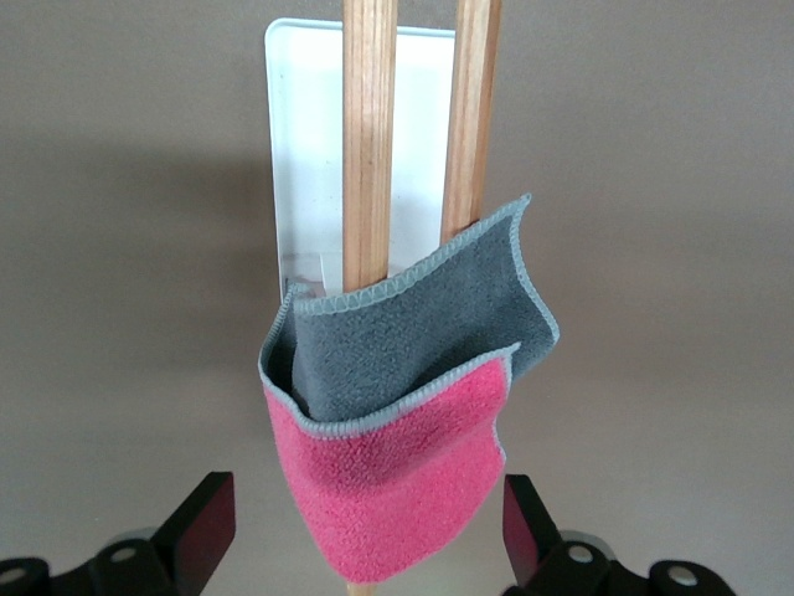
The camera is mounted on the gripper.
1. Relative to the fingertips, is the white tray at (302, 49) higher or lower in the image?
Higher
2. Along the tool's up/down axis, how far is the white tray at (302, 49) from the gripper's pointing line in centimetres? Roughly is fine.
Up by 18 cm
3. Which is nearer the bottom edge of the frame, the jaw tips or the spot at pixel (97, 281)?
The jaw tips
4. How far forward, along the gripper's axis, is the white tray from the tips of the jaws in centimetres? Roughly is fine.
~8 cm
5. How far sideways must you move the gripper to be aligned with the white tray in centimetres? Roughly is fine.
Left by 4 cm
